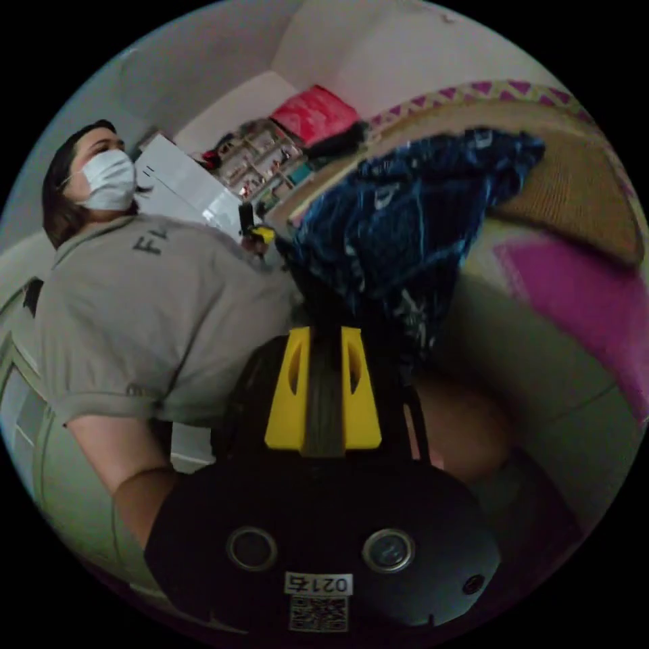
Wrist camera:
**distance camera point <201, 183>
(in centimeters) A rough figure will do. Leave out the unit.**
173

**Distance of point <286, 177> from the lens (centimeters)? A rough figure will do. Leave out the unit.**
245

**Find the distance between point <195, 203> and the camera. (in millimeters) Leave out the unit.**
1833

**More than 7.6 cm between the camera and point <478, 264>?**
yes

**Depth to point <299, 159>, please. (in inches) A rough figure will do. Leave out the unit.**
92

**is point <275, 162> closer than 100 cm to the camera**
no

